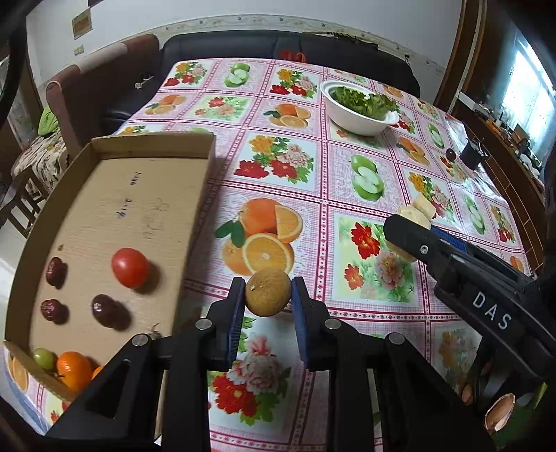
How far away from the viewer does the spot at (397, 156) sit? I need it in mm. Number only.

300

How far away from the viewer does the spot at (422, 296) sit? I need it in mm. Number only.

173

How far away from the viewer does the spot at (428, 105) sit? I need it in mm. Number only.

407

